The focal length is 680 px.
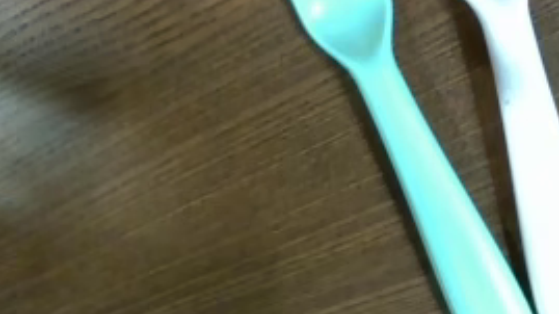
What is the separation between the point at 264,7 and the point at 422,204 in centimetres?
7.3

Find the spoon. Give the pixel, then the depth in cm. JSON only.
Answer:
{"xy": [512, 19], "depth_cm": 17.5}

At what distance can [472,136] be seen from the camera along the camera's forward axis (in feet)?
0.64

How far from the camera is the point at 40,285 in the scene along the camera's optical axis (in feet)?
0.76

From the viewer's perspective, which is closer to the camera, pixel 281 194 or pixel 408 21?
pixel 408 21

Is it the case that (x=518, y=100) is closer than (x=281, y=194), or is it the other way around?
(x=518, y=100)

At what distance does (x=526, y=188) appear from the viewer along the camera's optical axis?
190 millimetres

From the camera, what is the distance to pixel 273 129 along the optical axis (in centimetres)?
20.4

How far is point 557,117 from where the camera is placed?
0.19 metres

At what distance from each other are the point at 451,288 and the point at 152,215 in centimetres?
9.6

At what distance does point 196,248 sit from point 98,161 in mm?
42

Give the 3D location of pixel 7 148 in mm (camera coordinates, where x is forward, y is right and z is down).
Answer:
(219, -89, -3)

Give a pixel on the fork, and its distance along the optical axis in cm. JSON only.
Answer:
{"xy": [397, 102], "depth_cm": 18.6}

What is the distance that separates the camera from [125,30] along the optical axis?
20.2 centimetres

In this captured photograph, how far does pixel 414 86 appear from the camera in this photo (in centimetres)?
19.5

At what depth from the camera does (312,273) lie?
0.22 meters

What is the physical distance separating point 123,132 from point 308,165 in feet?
0.19

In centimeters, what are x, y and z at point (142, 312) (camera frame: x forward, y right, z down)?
(22.9, -4.7, 5.3)
